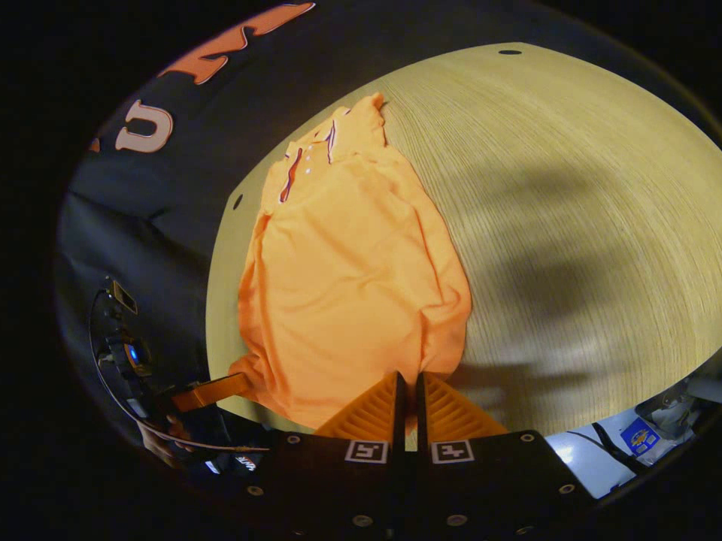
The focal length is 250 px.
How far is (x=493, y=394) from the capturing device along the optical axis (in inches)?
4.73

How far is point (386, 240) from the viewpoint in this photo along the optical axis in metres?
0.208

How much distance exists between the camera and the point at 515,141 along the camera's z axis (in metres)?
0.157

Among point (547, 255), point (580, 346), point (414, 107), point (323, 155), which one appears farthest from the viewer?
point (323, 155)

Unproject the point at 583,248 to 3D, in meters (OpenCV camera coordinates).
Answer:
(0.142, -0.018, 0.106)

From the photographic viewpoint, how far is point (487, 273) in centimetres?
14.9

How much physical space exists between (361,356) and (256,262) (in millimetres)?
218

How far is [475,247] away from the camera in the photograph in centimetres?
16.0

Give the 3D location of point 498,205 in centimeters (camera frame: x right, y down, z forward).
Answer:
(10.2, -5.8, 15.6)

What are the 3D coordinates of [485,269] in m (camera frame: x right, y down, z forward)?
(0.085, -0.001, 0.150)

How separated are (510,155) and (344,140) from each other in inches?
9.94

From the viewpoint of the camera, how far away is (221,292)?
1.555 feet

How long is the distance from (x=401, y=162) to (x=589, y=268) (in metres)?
0.212

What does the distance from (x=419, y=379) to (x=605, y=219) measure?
7.10 inches

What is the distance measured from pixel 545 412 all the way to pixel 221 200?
3.090 ft

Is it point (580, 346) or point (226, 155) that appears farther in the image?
point (226, 155)

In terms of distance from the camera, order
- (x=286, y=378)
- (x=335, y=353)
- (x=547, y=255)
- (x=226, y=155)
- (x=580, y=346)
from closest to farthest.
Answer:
(x=580, y=346)
(x=547, y=255)
(x=335, y=353)
(x=286, y=378)
(x=226, y=155)

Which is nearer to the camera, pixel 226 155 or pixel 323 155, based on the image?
pixel 323 155

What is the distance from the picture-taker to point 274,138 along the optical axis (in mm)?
590

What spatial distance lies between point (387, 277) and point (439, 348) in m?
0.077

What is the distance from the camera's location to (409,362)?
6.16 inches

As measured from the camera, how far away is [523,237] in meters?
0.137

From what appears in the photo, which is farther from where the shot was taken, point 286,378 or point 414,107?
point 414,107
